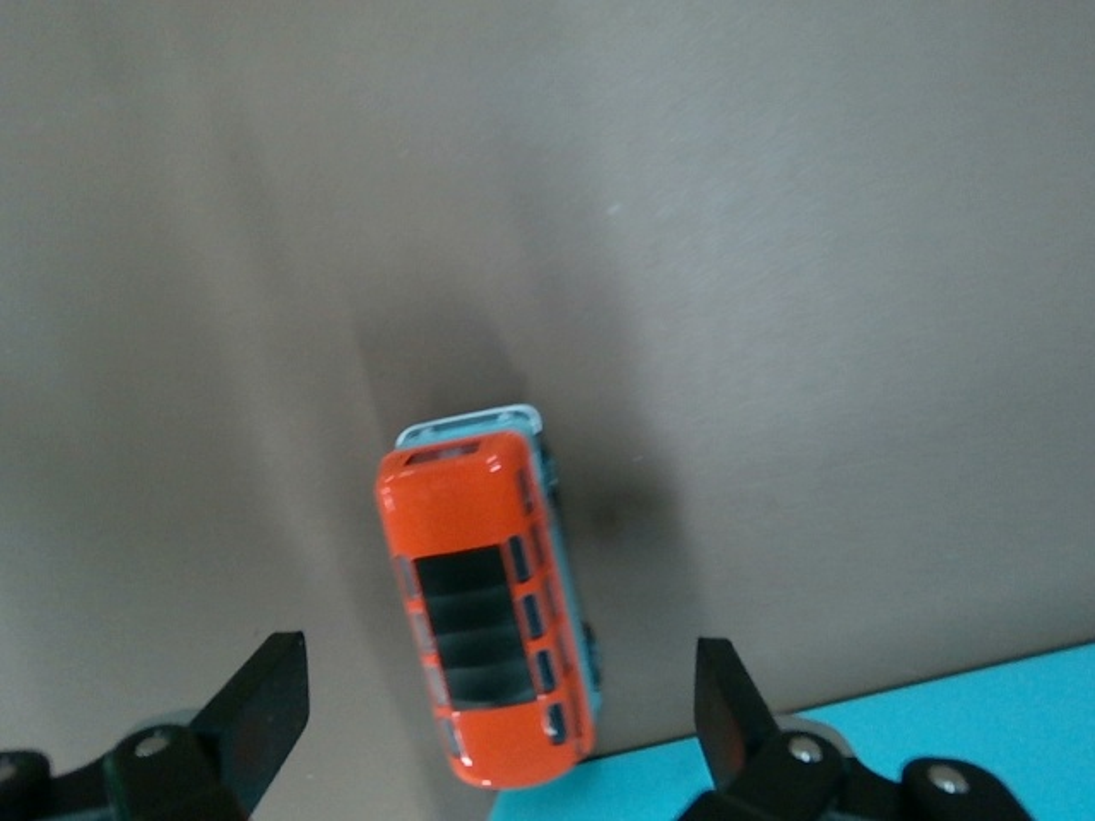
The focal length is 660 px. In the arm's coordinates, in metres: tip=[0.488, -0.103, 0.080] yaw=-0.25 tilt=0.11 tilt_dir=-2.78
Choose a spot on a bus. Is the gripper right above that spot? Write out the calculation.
Bus: at (493, 613)
Spot straight below the gripper: (522, 602)
Error right in the picture ~ -0.008 m
Error up in the picture ~ -0.004 m
Picture right, in the arm's axes = (cos(yaw), sin(yaw)) = (cos(-0.25), sin(-0.25)) = (0.969, -0.247)
Picture up, in the arm's axes = (-sin(yaw), cos(yaw)) = (0.247, 0.969)
Move = error right * picture right + error up * picture up = -0.008 * (0.969, -0.247) + (-0.004) * (0.247, 0.969) = (-0.009, -0.002) m
New position = tip + move = (0.488, -0.103) + (-0.009, -0.002) = (0.479, -0.105) m
Distance to move = sqrt((-0.009)**2 + (-0.002)**2) = 0.009 m
Lined up (within 0.02 m)? 0.009 < 0.02, so yes
